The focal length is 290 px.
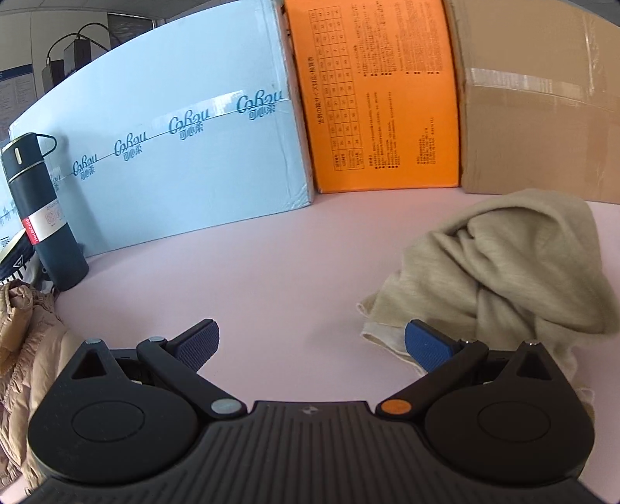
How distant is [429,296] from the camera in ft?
0.552

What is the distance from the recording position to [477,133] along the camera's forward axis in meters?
0.287

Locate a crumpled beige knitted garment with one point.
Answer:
(500, 271)

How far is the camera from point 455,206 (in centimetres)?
31.5

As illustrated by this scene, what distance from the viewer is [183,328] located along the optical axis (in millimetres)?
212

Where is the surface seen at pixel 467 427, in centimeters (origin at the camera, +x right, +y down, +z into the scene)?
(3.5, 3.9, 4.9)

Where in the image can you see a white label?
(43, 217)

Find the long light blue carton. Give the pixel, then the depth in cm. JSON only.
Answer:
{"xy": [174, 147], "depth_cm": 31.3}

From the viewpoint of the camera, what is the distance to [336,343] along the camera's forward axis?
179mm

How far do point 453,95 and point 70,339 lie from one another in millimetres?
473

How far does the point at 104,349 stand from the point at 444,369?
0.372 feet

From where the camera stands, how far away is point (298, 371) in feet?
0.539

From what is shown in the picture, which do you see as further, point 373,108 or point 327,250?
point 373,108

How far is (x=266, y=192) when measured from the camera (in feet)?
1.171

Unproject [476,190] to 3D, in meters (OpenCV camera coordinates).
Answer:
(0.215, -0.081, 0.329)

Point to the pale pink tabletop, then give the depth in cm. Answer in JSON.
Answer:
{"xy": [271, 271], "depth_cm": 26.3}

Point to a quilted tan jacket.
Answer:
[23, 349]

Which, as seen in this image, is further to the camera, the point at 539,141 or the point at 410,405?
the point at 539,141

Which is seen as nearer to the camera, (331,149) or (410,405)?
(410,405)

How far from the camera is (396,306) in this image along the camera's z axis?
0.577 ft

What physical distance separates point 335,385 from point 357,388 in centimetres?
1.3

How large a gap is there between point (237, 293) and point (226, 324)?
0.037 m
